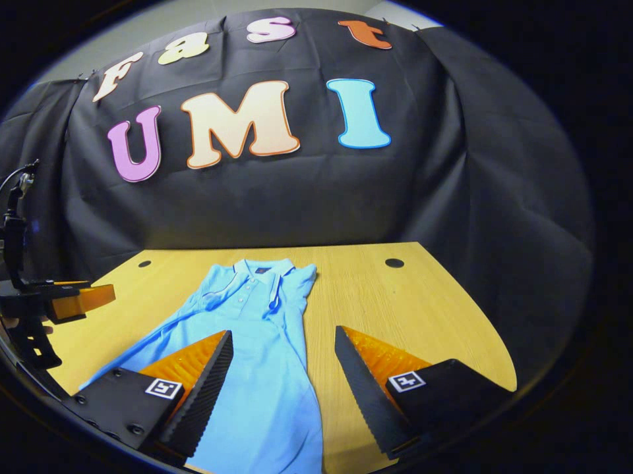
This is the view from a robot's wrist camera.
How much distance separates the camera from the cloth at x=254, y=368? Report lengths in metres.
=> 0.245 m
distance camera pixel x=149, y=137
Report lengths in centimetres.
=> 44.3 cm
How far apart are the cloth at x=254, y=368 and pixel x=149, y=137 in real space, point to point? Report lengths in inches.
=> 30.3 in
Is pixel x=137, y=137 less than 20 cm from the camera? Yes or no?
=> no
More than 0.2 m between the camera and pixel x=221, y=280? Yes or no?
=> yes
